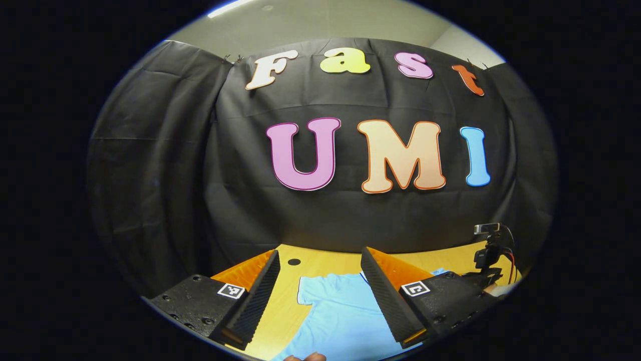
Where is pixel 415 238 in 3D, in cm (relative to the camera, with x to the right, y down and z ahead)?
(38.2, 25.6, 52.3)

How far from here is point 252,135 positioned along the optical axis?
2.154 feet

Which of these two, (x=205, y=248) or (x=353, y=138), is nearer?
(x=353, y=138)

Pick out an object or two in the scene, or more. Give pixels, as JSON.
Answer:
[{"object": "shirt", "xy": [340, 316]}, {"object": "stand", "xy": [488, 248]}]

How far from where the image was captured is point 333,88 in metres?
0.547

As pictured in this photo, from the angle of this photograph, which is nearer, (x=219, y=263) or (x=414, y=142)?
(x=414, y=142)

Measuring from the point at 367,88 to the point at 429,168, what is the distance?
0.424 m

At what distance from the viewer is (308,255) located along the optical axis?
2.022 ft

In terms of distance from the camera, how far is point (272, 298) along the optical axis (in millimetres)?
351

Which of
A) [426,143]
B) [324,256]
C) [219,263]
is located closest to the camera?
[426,143]

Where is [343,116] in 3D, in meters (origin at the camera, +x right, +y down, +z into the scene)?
(0.086, -0.281, 0.545)

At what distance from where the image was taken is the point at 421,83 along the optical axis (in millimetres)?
453

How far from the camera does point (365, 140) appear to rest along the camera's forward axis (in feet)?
1.743

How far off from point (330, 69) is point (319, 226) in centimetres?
78.5

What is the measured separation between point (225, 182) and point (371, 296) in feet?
2.670

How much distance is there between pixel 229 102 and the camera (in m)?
0.690

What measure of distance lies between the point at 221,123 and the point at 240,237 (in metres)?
0.701

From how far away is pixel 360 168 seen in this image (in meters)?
0.545
